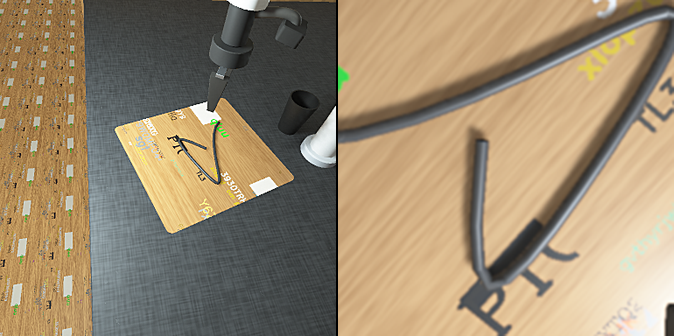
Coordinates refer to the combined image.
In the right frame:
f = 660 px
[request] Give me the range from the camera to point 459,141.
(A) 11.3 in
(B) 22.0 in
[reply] A
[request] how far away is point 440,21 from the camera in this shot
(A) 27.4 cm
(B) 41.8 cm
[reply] A
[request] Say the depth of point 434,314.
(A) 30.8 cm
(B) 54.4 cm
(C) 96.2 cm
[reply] A
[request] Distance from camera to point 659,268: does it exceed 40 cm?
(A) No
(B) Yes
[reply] A
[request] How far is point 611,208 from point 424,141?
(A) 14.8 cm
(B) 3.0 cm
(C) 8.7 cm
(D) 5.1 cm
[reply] C
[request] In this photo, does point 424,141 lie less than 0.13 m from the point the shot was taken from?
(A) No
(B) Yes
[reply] A
